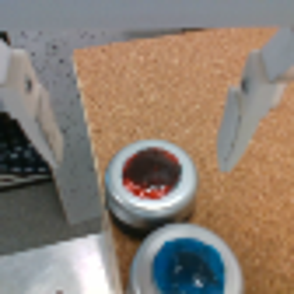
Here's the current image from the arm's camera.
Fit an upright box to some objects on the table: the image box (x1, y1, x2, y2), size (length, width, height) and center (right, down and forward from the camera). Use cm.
- silver blue round container: [105, 140, 196, 228]; [6.5, 6.2, 3.8]; [0.4, 3.2, 27.3] cm
- silver red round container: [105, 140, 196, 228]; [6.3, 6.2, 4.3]; [0.3, 3.0, 27.1] cm

